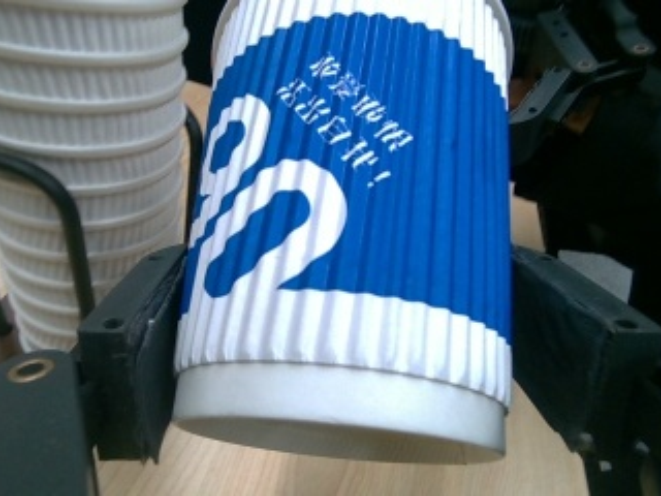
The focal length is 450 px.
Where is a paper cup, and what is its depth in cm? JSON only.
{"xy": [345, 354], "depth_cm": 5.8}
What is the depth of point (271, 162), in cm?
6.9
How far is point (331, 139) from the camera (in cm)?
6.8
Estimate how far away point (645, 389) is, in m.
0.07
